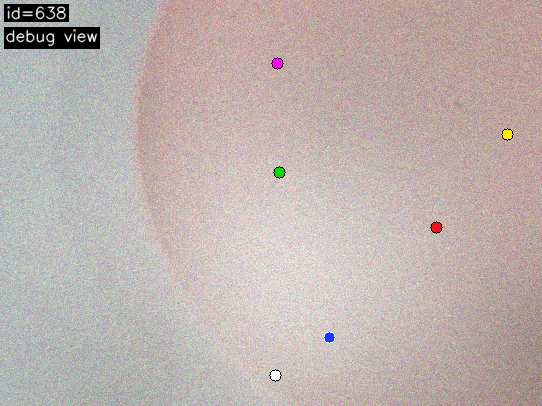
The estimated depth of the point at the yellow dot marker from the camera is 0.284 metres.
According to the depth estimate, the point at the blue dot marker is 0.255 metres from the camera.
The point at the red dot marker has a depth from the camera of 0.272 metres.
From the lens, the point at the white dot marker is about 0.233 metres away.
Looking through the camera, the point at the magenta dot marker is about 0.300 metres away.
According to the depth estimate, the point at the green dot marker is 0.281 metres from the camera.
